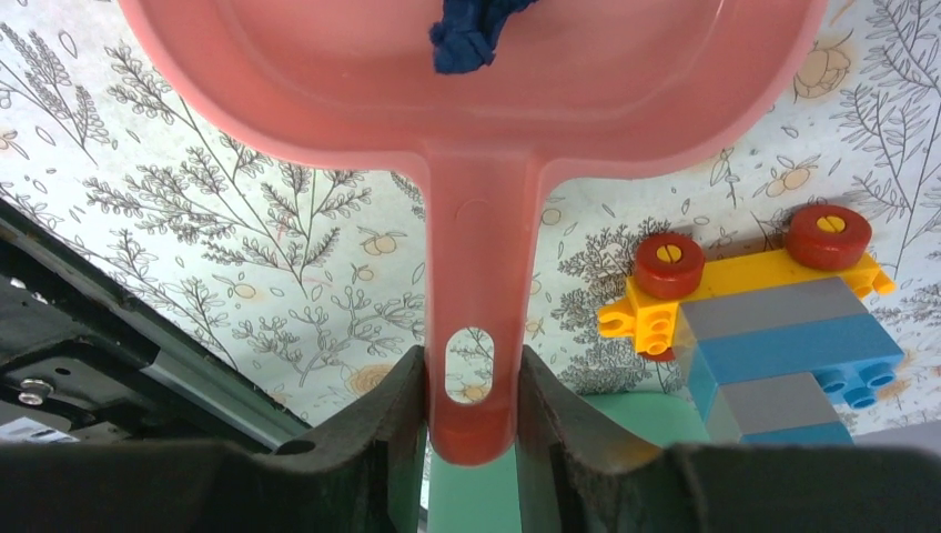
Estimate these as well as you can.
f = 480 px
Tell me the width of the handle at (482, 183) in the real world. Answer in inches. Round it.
1

